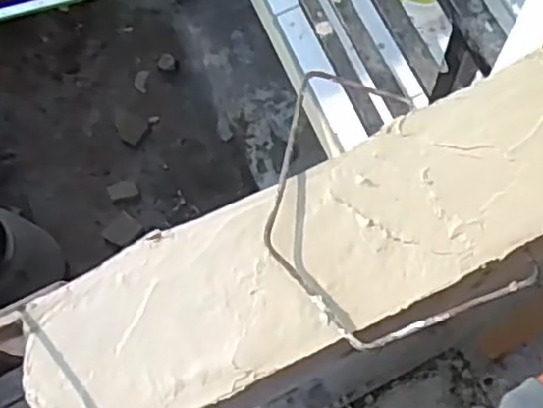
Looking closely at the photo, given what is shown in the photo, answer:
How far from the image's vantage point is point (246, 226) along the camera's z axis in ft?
1.50

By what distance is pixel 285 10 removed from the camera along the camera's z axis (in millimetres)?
1846

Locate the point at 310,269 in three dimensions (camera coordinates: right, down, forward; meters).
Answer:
(0.025, 0.042, 0.446)

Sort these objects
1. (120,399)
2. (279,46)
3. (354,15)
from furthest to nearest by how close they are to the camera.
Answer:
(279,46) → (354,15) → (120,399)

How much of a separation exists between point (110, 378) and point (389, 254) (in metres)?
0.19

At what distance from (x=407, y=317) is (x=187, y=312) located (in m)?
0.14

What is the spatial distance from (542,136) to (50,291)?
0.35 meters

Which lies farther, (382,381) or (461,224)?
(382,381)

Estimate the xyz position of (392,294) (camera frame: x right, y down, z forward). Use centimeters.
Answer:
(7.8, 5.8, 44.4)

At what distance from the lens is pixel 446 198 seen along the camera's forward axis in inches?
18.04

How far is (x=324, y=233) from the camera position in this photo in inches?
17.92

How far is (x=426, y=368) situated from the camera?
1436 millimetres

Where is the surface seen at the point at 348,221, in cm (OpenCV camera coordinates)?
(5.1, 1.2, 45.6)

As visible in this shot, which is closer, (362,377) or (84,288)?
(84,288)

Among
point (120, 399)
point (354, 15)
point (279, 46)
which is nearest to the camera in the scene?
point (120, 399)

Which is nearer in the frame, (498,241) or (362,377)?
(498,241)

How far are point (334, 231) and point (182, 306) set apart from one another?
0.360 feet

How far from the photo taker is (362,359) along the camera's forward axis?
142.3cm

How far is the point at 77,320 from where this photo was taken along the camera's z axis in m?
0.45

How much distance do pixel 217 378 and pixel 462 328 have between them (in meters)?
1.10

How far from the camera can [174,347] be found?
439mm

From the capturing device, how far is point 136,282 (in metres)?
0.45

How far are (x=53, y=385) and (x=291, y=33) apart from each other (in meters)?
1.54
